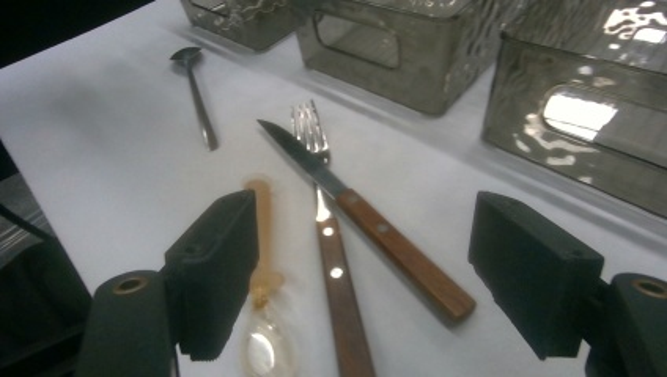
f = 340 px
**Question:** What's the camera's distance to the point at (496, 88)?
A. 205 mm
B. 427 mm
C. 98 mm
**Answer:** A

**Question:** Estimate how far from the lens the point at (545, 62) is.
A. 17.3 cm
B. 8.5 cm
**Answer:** A

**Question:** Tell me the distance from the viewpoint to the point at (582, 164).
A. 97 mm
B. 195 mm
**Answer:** B

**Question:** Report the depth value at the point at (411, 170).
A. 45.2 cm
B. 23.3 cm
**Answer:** B

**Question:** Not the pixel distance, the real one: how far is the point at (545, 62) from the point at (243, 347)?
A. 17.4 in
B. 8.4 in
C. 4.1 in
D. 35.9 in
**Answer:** B

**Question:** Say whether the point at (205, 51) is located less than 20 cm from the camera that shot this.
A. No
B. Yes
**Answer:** A

